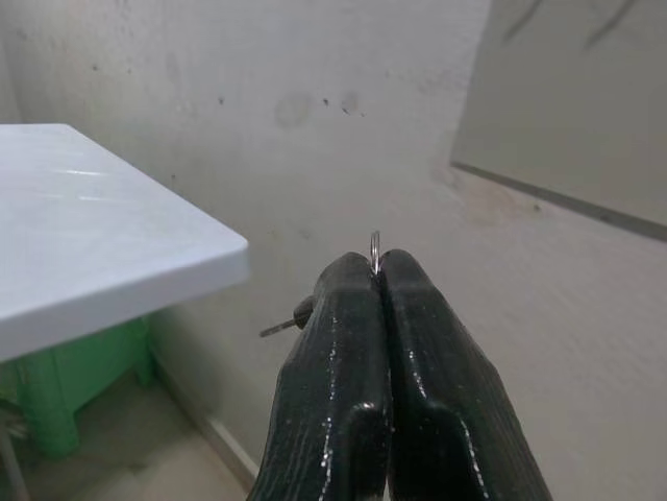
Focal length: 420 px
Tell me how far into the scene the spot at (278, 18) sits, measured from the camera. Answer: Close to 55.4 centimetres.
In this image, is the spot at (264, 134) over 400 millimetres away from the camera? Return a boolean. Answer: true
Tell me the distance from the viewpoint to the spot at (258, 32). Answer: The spot at (258, 32) sits about 58.7 centimetres away.
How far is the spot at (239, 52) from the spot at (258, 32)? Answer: Best guess: 5.8 centimetres.
